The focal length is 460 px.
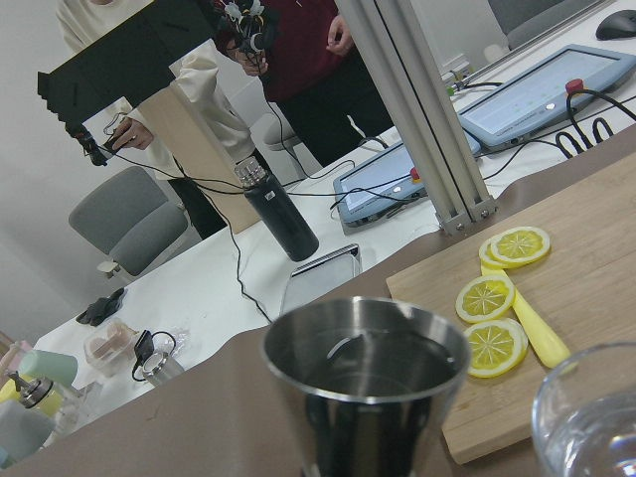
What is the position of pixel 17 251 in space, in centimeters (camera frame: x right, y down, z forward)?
(-161.9, 5.8, 247.7)

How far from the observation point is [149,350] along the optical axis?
0.93 meters

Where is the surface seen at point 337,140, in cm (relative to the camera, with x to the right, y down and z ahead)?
(6.0, -32.1, 147.3)

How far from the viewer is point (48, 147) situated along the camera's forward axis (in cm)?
229.3

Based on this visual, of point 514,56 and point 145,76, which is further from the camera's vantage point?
point 514,56

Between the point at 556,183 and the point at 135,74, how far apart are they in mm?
886

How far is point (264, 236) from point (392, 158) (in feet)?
1.17

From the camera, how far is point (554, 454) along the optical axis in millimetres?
164

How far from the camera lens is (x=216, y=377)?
1.992 feet

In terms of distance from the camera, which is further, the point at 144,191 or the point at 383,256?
the point at 144,191

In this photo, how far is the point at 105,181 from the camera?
2.22m

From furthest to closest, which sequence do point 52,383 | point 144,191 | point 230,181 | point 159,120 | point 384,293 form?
point 144,191 > point 230,181 > point 159,120 > point 52,383 > point 384,293

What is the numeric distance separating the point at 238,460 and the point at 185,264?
2.752 ft

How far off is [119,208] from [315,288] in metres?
1.76

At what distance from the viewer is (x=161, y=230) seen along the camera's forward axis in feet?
7.59

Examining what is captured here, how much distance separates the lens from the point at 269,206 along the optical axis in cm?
87.1

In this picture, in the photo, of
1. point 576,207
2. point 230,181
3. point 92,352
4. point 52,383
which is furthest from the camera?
point 230,181

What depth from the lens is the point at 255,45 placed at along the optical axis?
1.09 metres

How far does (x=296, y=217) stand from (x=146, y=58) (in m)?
0.49

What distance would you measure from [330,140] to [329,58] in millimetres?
249

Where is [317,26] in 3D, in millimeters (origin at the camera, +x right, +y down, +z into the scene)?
(-3, -612, 1315)

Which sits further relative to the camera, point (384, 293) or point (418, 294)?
point (384, 293)

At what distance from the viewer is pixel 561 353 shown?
0.36 meters
